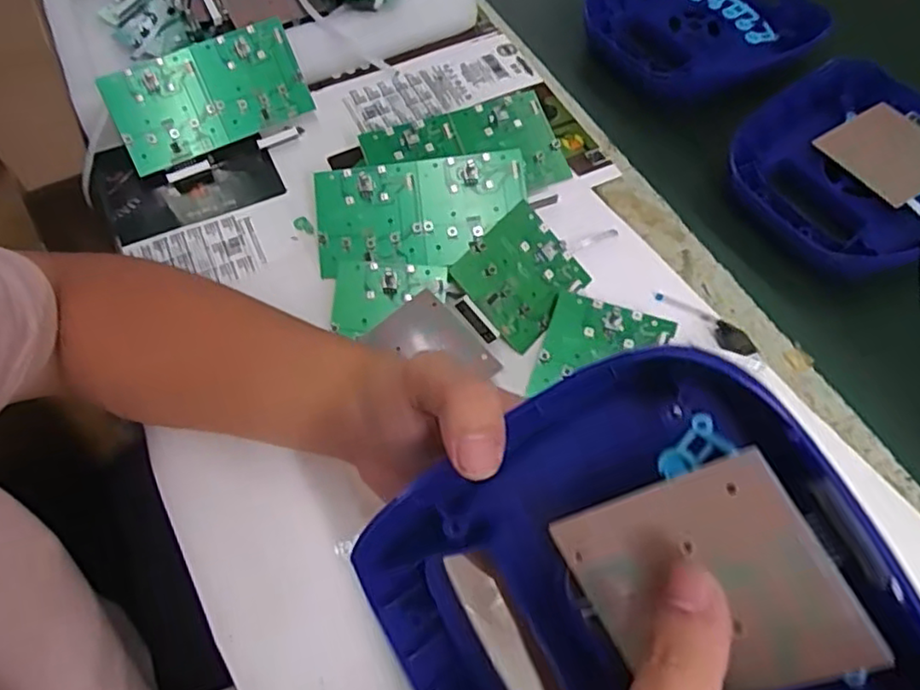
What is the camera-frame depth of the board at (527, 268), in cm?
44.3
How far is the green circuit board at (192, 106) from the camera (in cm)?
52.2
